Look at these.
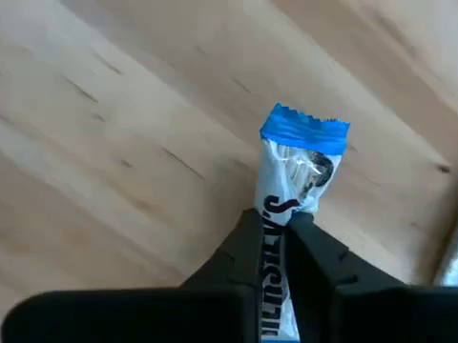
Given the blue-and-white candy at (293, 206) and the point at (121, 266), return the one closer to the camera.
blue-and-white candy at (293, 206)
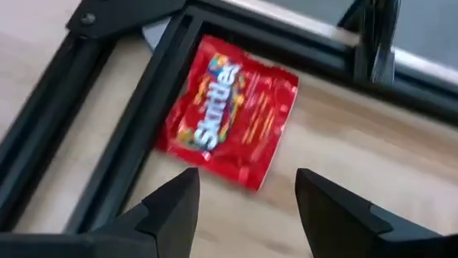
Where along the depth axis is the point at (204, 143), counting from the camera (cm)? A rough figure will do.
17
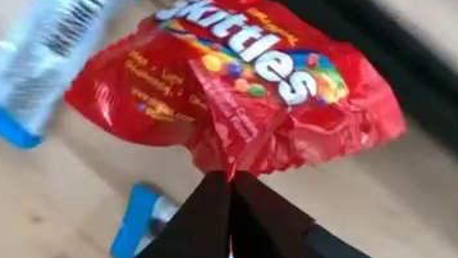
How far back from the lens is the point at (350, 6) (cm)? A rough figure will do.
14
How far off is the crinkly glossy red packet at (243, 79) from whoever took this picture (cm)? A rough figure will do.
11
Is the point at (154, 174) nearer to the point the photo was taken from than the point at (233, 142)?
no
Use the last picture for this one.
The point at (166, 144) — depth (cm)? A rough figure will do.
12
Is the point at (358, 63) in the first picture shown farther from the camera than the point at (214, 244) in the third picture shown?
yes
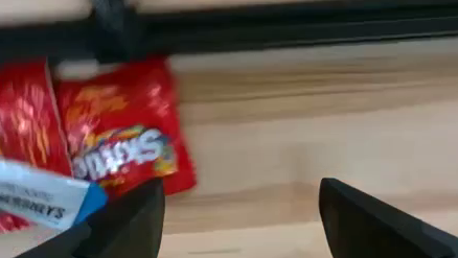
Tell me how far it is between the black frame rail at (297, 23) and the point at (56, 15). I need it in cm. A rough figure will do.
12
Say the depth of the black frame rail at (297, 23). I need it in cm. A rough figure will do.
17
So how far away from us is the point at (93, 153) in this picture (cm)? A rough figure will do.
17
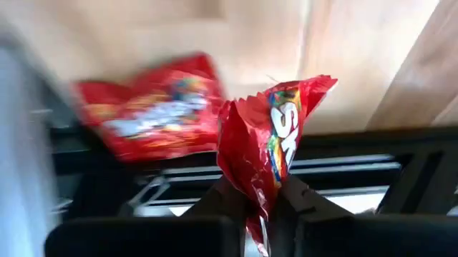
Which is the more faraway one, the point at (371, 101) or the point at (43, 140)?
point at (371, 101)
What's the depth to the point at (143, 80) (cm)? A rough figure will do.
12
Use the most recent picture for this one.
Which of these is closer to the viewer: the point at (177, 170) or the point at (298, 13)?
point at (298, 13)
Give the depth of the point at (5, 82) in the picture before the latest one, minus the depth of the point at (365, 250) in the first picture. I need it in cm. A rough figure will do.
4
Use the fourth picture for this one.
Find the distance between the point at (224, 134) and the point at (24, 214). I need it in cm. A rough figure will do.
11
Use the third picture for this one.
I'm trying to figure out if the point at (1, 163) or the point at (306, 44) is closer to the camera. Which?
point at (306, 44)
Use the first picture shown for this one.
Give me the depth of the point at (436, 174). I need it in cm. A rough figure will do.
12
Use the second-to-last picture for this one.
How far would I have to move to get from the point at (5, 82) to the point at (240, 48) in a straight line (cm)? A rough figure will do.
12
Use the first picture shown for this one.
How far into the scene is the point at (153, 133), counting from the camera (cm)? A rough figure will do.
12
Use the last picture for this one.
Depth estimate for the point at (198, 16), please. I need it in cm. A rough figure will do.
10
